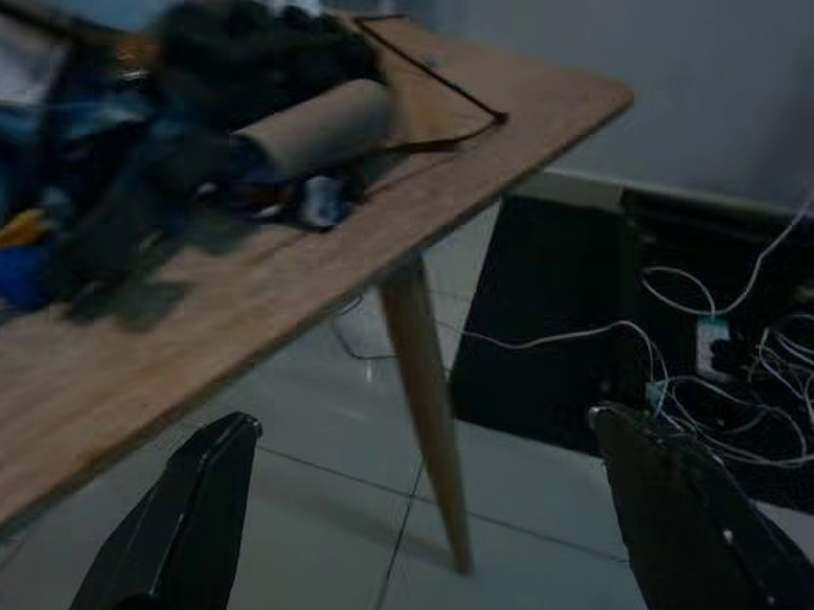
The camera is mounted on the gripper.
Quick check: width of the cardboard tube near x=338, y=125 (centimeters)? 3.0 cm
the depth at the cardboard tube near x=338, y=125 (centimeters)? 25.8 cm
